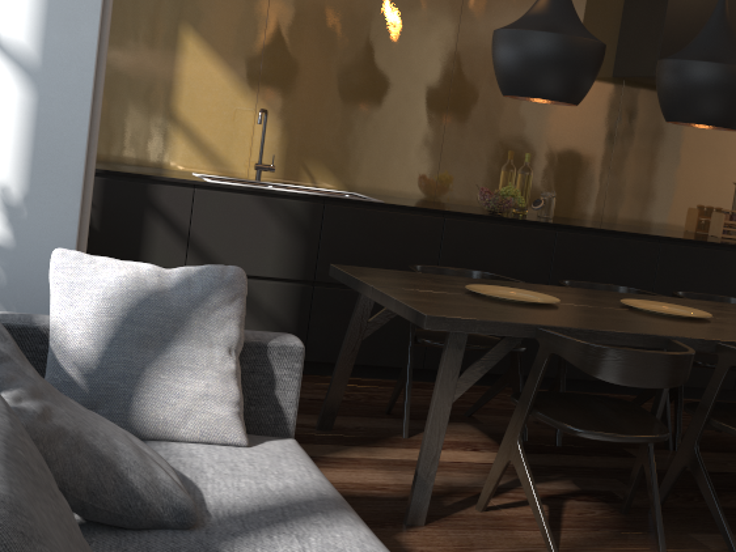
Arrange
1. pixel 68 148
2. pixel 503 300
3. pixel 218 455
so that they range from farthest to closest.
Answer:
pixel 503 300 → pixel 68 148 → pixel 218 455

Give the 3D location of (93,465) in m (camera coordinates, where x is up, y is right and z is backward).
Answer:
(-0.34, -0.49, -2.07)

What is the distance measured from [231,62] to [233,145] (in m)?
0.43

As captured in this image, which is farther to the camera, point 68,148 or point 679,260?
point 679,260

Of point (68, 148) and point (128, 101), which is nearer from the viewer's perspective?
point (68, 148)

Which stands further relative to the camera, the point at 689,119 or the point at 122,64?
the point at 122,64

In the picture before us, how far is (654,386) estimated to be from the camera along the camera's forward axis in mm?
3556

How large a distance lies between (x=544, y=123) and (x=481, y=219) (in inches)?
41.9

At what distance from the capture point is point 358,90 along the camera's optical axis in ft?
20.6

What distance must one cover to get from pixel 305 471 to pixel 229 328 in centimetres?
40

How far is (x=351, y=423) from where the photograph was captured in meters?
4.87

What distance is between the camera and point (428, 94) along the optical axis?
6.39 metres

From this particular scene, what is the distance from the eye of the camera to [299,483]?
2.55 metres

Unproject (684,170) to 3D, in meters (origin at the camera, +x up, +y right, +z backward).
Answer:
(0.64, 1.91, -6.96)

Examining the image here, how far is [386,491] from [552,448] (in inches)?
45.6

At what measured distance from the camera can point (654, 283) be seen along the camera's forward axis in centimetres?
621

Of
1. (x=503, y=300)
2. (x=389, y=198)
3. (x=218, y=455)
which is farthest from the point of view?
(x=389, y=198)

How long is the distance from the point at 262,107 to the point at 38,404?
166 inches

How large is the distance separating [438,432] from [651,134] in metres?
3.73

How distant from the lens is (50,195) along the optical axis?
10.2ft

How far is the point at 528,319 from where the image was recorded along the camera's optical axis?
3783mm

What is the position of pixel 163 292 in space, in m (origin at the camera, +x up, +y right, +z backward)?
(-0.04, -0.49, -2.76)

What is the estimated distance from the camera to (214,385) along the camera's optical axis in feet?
8.94
